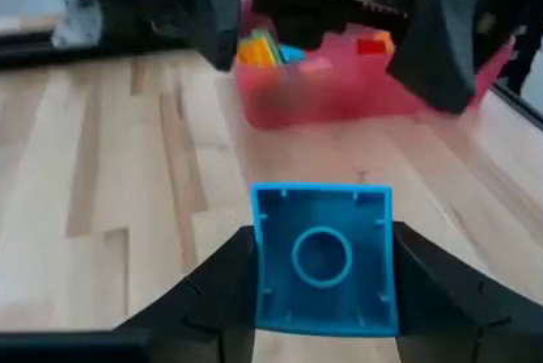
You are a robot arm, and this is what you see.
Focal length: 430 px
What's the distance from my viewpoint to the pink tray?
14.3 inches
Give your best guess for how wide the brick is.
1.2 inches
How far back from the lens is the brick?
3.4 inches
